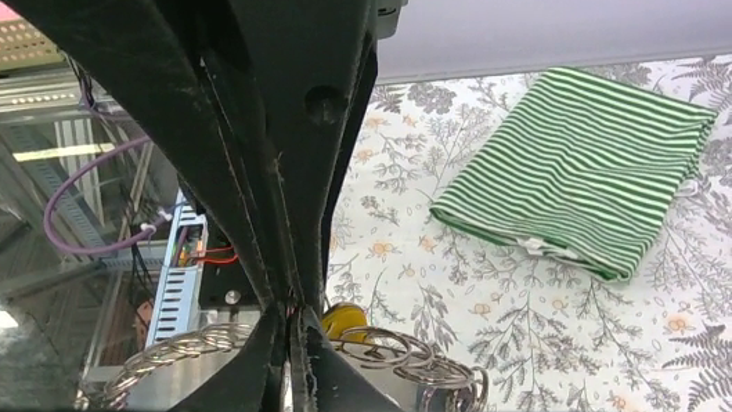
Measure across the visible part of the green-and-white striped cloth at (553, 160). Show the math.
Actual size ≈ 18.6 cm
Edges: (489, 139), (671, 199)
Apparent size = √((671 − 489)² + (199 − 139)²) = 192 px
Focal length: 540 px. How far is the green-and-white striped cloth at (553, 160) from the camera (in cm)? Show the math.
Depth = focal length × actual size / apparent size = 540 × 18.6 / 192 = 52.3 cm
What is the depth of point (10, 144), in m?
0.75
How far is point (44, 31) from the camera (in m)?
0.08
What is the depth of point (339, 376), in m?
0.09
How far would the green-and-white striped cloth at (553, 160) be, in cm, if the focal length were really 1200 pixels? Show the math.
Depth = focal length × actual size / apparent size = 1200 × 18.6 / 192 = 116.2 cm
